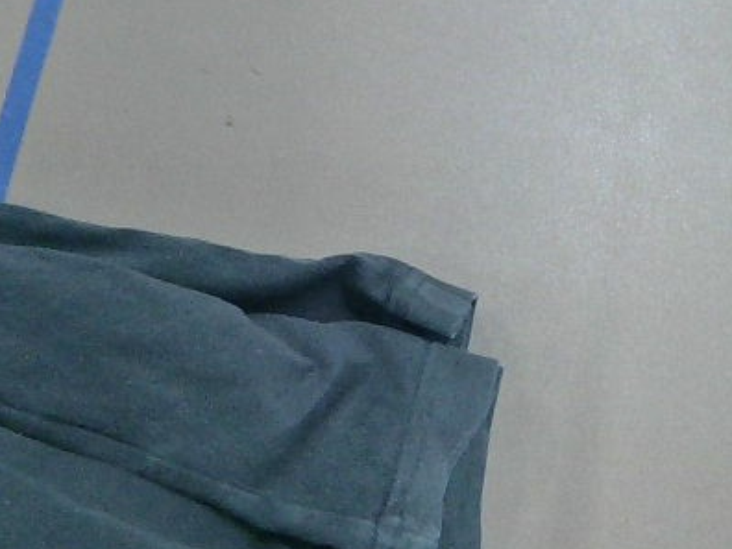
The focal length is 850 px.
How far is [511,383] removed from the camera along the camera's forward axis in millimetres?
279

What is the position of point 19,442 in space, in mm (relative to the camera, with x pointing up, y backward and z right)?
(-51, -253, -105)

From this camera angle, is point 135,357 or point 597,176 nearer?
point 135,357

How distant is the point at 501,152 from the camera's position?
0.30 meters

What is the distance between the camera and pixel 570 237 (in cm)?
29.2

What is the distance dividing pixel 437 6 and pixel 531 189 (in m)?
0.07

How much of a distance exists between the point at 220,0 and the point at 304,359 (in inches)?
5.21

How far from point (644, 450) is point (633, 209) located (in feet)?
0.26

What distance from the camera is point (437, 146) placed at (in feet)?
0.97

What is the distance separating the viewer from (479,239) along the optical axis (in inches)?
11.41

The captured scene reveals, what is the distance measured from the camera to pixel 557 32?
0.31 metres

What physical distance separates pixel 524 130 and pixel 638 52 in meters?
0.05

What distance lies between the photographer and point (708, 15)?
312 millimetres

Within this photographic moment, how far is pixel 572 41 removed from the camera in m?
0.31

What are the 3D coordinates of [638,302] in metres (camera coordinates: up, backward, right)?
(-0.009, -0.288, 0.090)

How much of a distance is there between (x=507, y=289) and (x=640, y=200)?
0.181ft

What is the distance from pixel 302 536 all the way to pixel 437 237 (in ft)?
0.35

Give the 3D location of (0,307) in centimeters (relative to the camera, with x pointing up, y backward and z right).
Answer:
(-1.0, -26.2, -11.4)

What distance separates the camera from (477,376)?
0.27 m

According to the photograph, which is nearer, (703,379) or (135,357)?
(135,357)
